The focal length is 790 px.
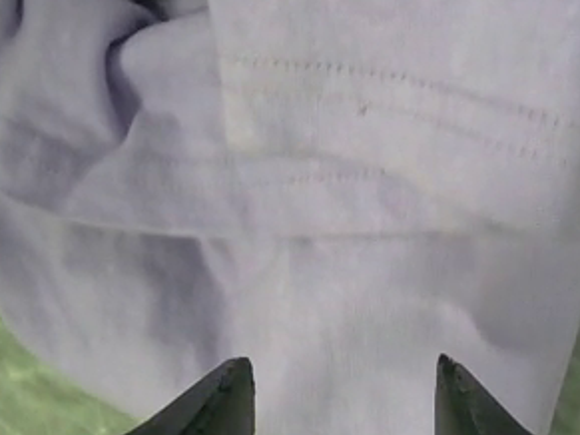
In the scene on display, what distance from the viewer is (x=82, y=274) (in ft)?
0.801

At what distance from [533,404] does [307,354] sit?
58 mm

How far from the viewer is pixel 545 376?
17.1cm

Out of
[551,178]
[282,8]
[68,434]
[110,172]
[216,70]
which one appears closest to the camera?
[551,178]

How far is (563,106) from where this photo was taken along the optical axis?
0.395ft

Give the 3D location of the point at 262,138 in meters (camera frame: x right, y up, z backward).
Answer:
(-0.006, 0.017, -0.174)

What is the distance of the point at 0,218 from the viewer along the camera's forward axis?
26.3cm

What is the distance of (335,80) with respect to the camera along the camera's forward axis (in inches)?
6.34

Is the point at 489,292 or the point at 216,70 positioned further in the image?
the point at 216,70

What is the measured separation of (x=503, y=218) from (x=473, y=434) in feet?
0.141

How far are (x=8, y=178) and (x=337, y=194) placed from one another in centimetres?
9.9

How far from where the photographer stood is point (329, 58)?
16.0 centimetres

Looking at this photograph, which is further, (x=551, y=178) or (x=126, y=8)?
(x=126, y=8)

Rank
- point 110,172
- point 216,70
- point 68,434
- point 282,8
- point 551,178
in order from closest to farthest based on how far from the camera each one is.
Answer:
1. point 551,178
2. point 282,8
3. point 216,70
4. point 110,172
5. point 68,434

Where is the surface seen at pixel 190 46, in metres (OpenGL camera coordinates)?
(-0.024, 0.041, -0.198)

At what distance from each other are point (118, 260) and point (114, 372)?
3.4 cm

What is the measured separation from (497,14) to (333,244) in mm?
69

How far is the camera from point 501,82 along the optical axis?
13.0 cm

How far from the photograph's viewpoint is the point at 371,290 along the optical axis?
0.590ft

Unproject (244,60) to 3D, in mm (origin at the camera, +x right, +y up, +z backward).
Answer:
(-9, 33, -170)

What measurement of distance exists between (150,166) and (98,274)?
45 mm

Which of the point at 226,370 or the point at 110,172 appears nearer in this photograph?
the point at 226,370

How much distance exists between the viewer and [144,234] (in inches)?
9.28
